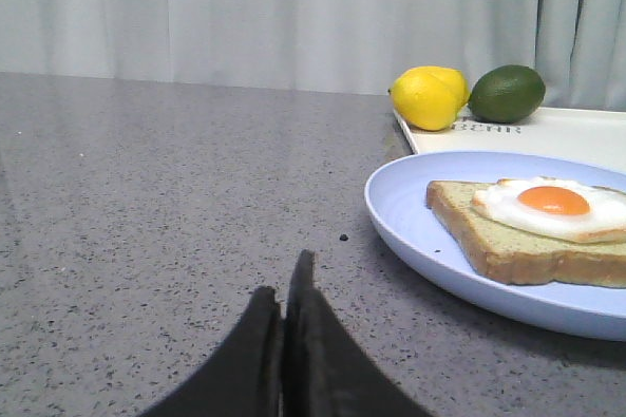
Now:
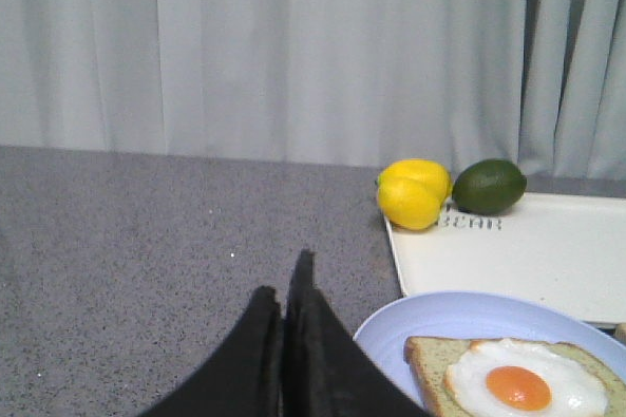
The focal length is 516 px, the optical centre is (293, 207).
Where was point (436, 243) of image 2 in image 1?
[454, 139]
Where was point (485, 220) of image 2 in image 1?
[503, 127]
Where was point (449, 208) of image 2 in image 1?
[465, 119]
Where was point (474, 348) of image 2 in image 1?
[503, 183]
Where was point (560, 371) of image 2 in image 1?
[597, 193]
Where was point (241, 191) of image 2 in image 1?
[249, 106]
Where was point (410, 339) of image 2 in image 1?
[432, 182]
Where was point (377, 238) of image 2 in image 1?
[392, 136]
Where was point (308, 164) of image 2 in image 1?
[318, 92]
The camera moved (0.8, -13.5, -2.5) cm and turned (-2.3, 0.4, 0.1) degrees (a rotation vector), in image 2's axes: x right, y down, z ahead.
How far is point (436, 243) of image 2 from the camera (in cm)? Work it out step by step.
Same point in image 1: (454, 139)
Lens distortion: small
With the camera's turn undone = (454, 139) rotated by (2.3, -0.4, -0.1) degrees = (451, 118)
Shift in y = 118 - 243 = -125 px
Pixels from centre = 118 - 207 = -89 px
Depth = (focal length × move down - pixels from centre × move ahead) / shift = (516 × (-13.5) - (-89) × (-2.5)) / (-125) = (-6966 - 222.5) / (-125) = -7188.5 / (-125) = 57.5 cm
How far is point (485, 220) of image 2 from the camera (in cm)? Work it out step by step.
Same point in image 1: (503, 127)
Lens distortion: small
With the camera's turn undone = (503, 127) rotated by (2.3, -0.4, -0.1) degrees = (500, 106)
Shift in y = 106 - 220 = -114 px
Pixels from centre = 106 - 207 = -101 px
Depth = (focal length × move down - pixels from centre × move ahead) / shift = (516 × (-13.5) - (-101) × (-2.5)) / (-114) = (-6966 - 252.5) / (-114) = -7218.5 / (-114) = 63.3 cm
